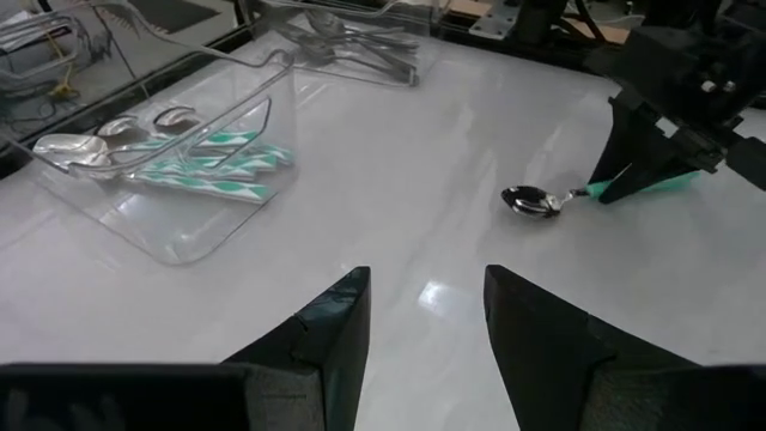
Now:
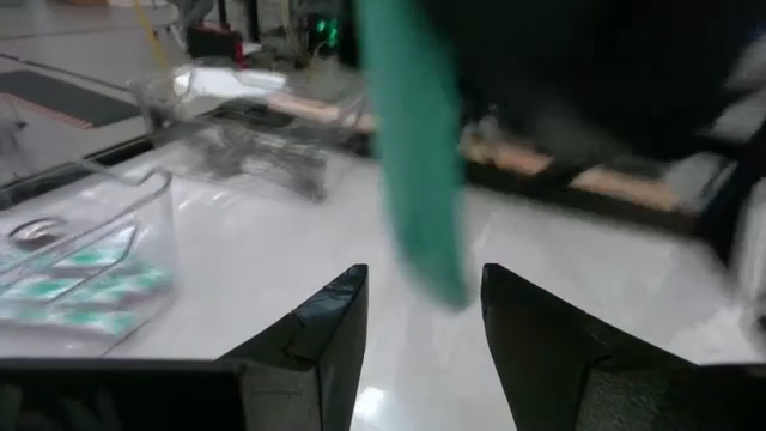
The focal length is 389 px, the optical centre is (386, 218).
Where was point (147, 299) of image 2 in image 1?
[275, 174]
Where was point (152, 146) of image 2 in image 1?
[251, 37]
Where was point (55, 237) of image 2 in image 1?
[193, 122]
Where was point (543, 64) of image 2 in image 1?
moved
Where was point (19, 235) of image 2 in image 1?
[161, 122]
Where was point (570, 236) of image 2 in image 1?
hidden
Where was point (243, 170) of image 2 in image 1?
[338, 58]
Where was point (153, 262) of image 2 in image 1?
[273, 145]
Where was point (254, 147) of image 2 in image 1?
[345, 34]
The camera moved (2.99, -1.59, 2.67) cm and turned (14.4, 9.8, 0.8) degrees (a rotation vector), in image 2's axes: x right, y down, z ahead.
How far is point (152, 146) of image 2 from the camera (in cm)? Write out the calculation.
Same point in image 1: (251, 37)
Lens distortion: small
Without the rotation = (251, 37) rotated by (-14.4, -9.8, -0.8) degrees = (184, 139)
Parallax in x = 184 - 152 = 32 px
Pixels from centre = 184 - 386 = -202 px
Depth = (focal length * move right - pixels from centre * move ahead) / parallax = (389 * 2.99 - (-202) * 2.67) / 32 = (1163.11 - (-539.34)) / 32 = 1702.45 / 32 = 53.2 cm
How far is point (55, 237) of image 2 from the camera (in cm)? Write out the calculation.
Same point in image 1: (193, 122)
Lens distortion: small
Without the rotation = (193, 122) rotated by (-14.4, -9.8, -0.8) degrees = (108, 220)
Parallax in x = 108 - 55 = 53 px
Pixels from centre = 108 - 386 = -278 px
Depth = (focal length * move right - pixels from centre * move ahead) / parallax = (389 * 2.99 - (-278) * 2.67) / 53 = (1163.11 - (-742.26)) / 53 = 1905.37 / 53 = 36.0 cm
